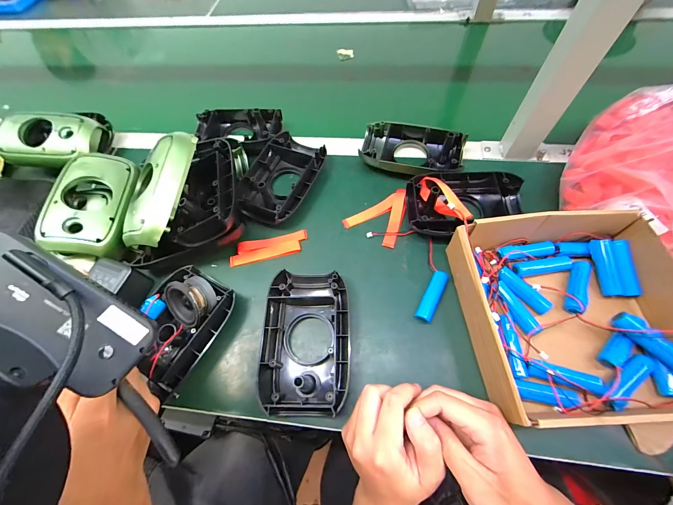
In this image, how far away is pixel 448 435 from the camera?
0.251 m

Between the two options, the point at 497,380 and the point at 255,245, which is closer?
the point at 497,380

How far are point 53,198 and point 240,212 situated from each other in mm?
225

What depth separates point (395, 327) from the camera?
1.157 feet

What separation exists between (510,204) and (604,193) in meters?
0.099

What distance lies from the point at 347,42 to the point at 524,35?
457mm

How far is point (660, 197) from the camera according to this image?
302 mm

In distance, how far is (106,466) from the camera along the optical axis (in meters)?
0.233

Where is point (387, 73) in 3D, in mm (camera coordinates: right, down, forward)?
(152, -537, 853)

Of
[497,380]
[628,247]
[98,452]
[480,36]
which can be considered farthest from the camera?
[480,36]

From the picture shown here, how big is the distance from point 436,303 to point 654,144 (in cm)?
29.5

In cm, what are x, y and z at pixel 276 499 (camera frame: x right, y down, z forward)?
(-8.9, 36.7, 42.3)

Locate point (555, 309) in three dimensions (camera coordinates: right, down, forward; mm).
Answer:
(257, 67, 334)

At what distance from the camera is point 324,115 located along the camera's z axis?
3.435 ft

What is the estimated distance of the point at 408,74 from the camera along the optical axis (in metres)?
0.836

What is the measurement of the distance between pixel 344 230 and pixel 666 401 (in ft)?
1.286

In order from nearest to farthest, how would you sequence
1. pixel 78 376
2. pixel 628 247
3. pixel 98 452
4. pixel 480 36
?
pixel 78 376, pixel 98 452, pixel 628 247, pixel 480 36

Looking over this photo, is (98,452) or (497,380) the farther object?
(497,380)

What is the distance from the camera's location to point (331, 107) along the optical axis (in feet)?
3.316

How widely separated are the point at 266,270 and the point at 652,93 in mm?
558

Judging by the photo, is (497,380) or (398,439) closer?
(398,439)

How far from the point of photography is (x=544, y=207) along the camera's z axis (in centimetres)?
43.8

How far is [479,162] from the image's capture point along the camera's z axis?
46.6 cm
